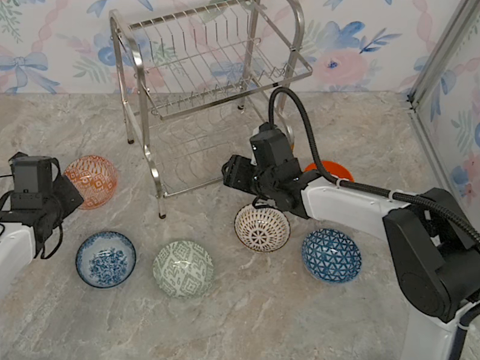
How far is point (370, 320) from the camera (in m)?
0.86
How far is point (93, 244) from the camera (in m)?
0.91
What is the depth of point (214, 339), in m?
0.84
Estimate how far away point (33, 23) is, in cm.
108.5
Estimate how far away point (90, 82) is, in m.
1.23
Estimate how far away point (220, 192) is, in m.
1.04
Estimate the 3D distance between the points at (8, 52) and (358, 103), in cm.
92.9
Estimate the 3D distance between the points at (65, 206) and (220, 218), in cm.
35.3
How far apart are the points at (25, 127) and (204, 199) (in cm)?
49.9
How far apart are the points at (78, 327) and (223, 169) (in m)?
0.43
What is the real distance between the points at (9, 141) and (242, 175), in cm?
60.3
